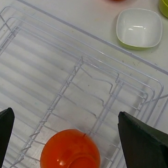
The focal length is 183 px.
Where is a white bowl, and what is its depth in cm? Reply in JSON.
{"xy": [139, 28], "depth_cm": 45.6}
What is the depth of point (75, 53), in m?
0.456
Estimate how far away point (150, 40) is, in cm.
44.0
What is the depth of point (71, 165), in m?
0.286
